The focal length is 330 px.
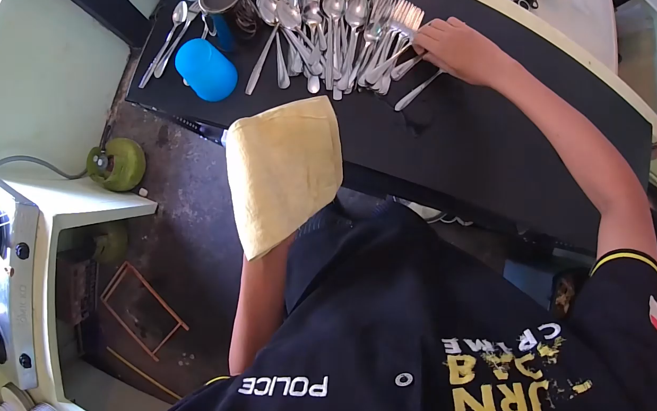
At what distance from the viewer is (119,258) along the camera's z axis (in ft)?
4.977

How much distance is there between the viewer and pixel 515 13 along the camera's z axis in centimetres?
53.6

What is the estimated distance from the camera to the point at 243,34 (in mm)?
453

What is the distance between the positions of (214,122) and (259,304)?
12.11 inches

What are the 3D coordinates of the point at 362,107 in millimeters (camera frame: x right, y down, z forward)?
(54, -160, 514)

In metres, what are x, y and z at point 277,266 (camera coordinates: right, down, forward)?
(-0.069, 0.080, 0.427)

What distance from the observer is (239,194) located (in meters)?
0.396

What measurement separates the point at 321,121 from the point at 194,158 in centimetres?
128.2

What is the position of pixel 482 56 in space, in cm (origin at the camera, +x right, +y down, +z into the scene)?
(22.3, -22.2, 40.8)

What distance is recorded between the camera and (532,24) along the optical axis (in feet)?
1.781

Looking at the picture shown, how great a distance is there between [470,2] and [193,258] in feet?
5.202

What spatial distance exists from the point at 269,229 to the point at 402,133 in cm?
27.8

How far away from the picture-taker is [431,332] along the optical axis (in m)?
0.260

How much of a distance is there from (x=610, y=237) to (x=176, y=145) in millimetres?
1686

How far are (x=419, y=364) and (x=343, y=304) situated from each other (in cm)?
15.3

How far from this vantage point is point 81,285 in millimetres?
1381

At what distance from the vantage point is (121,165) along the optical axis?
1242 millimetres

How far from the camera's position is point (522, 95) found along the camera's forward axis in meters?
0.367
